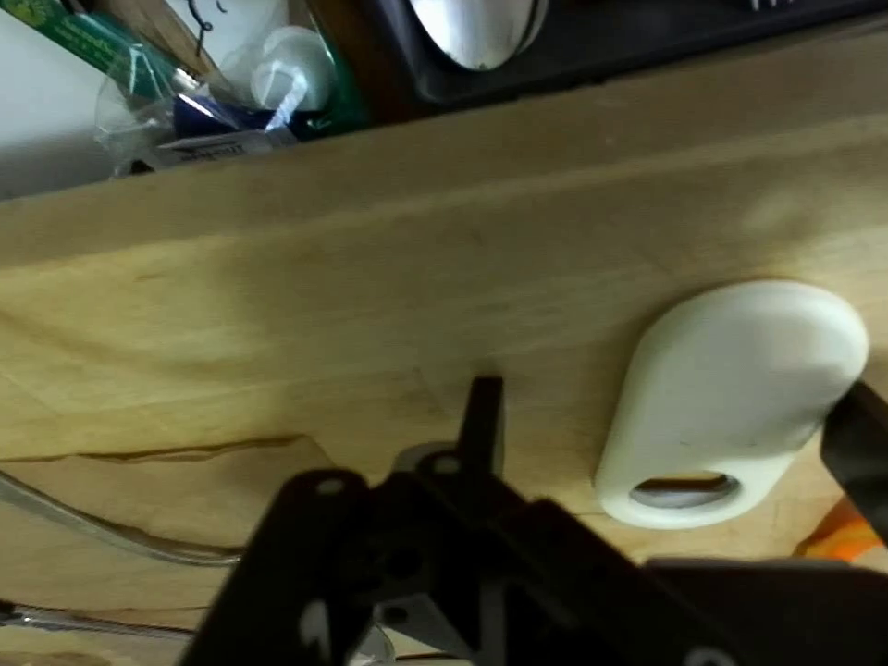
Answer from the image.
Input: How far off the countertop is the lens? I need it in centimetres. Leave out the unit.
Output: 9.2
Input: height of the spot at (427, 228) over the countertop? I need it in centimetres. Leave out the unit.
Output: 0.0
